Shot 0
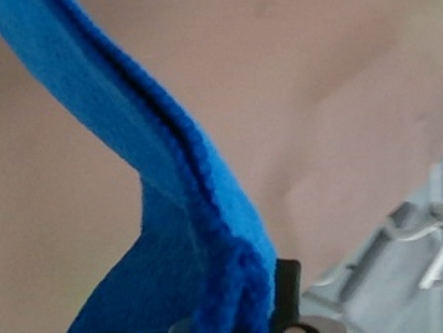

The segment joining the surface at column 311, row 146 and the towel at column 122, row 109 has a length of 66cm.
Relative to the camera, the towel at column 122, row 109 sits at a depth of 16cm.
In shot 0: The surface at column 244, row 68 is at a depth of 65cm.
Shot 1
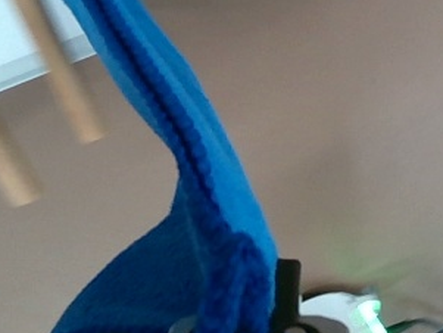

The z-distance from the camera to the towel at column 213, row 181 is 14cm.
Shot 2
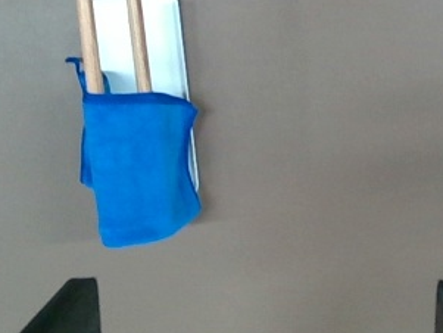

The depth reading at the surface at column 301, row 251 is 72cm.
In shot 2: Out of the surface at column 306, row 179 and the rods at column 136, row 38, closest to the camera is the rods at column 136, row 38.
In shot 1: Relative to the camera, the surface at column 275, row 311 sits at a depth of 14cm.
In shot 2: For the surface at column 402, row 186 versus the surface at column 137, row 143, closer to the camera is the surface at column 137, row 143.
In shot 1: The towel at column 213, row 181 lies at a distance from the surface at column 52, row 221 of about 37cm.
